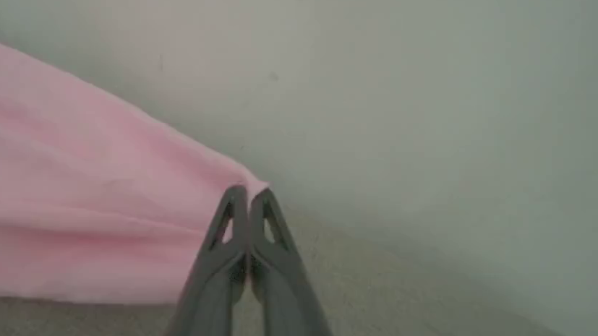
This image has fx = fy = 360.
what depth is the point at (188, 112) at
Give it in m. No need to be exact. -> 0.37
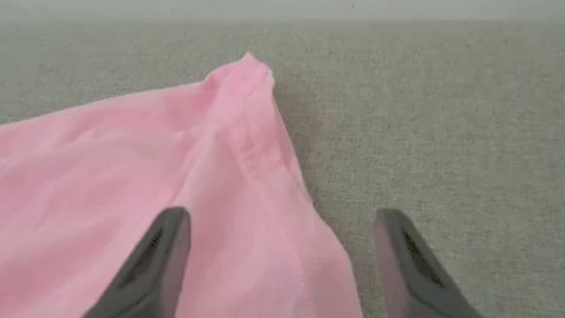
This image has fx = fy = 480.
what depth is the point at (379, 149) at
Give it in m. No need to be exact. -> 0.21
